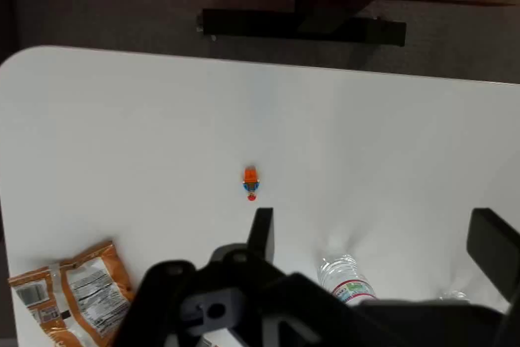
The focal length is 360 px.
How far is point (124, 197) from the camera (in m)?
0.505
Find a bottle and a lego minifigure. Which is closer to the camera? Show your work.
Bottle: pixel (351, 282), depth: about 46.5 cm
Lego minifigure: pixel (251, 181), depth: about 51.3 cm
Depths: 46.5 < 51.3
Closer to the camera: bottle
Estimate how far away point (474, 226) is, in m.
0.156
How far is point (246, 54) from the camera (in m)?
1.218
